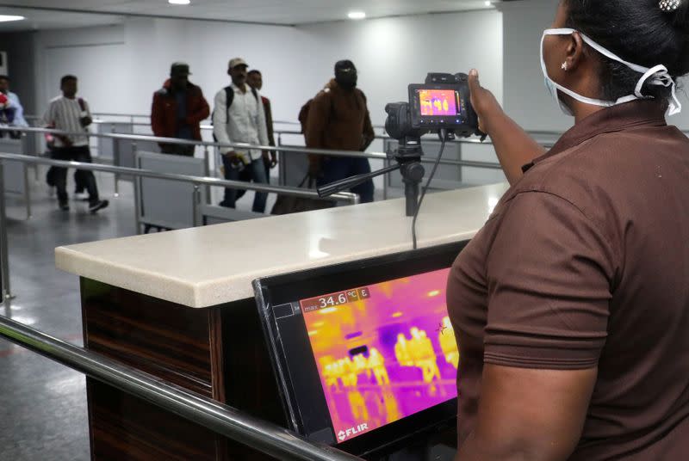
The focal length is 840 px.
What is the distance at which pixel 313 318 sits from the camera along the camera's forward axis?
1402 mm

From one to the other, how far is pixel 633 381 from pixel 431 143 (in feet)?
24.1

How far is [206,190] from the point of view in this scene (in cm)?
544

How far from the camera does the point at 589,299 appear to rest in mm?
841

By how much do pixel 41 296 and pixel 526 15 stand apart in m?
6.30

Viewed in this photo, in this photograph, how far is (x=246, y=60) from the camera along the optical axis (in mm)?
14477

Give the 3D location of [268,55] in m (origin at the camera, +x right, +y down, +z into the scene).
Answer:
(-1.30, -2.99, 14.26)

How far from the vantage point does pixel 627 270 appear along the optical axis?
866 mm

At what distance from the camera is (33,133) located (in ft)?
46.2

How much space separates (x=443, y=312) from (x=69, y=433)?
205cm

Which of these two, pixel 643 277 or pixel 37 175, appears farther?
pixel 37 175

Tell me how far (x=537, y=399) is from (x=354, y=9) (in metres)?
11.0

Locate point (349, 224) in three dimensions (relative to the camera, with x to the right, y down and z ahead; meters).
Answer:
(0.01, -0.01, 1.88)

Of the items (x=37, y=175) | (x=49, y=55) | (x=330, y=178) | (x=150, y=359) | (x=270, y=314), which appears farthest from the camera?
(x=49, y=55)

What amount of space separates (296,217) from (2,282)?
3.39m

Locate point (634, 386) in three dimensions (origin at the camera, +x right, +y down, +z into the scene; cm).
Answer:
(32, 17, 93)

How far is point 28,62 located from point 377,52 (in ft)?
32.5

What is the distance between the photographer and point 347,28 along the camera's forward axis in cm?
1299

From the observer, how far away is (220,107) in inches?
282

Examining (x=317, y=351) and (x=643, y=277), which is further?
(x=317, y=351)

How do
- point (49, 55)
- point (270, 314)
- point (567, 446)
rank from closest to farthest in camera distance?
point (567, 446) < point (270, 314) < point (49, 55)

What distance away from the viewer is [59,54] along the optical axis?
59.8 feet

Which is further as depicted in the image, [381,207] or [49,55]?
[49,55]
